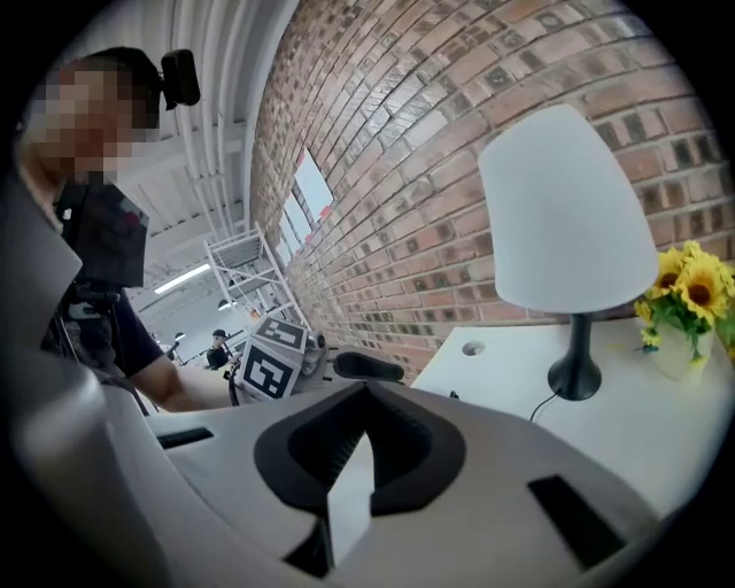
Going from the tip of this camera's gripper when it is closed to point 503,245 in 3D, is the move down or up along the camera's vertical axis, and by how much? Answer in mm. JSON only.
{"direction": "up", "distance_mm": 101}

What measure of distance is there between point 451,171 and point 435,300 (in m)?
0.355

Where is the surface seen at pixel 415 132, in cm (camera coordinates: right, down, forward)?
(11.8, -37.9, 32.3)

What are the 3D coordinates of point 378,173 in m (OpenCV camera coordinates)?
(0.036, -0.343, 0.455)

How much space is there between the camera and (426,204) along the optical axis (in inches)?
15.84

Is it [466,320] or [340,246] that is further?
[340,246]

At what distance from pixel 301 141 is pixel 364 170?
44.0 cm

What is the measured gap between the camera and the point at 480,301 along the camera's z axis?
0.405 m

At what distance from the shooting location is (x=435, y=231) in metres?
0.418

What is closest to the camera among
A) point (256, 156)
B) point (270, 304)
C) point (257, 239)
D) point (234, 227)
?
point (256, 156)

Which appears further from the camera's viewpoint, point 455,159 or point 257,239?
point 257,239

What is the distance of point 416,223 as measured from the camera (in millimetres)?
447

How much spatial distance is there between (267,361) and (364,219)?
1.789 feet

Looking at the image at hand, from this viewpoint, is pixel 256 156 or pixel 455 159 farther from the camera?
pixel 256 156

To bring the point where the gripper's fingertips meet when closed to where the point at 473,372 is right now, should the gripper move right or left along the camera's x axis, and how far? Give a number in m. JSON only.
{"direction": "right", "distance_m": 0.228}

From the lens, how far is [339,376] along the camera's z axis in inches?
7.30

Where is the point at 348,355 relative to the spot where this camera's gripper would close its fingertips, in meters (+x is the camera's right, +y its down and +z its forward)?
(-0.018, 0.039, 0.126)

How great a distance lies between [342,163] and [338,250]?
1.220 ft

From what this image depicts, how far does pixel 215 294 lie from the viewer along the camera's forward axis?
3.218 meters

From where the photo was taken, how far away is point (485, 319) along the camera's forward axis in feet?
1.355

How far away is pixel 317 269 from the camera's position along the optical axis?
1.042 meters

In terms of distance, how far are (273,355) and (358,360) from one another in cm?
12.4

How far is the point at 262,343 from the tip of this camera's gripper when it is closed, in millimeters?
99

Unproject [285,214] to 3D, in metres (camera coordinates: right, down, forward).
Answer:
(-0.542, -0.509, 1.046)

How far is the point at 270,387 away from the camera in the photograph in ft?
0.493

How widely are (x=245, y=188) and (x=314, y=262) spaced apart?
5.551ft

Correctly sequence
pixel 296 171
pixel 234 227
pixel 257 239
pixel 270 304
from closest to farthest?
pixel 296 171
pixel 257 239
pixel 270 304
pixel 234 227
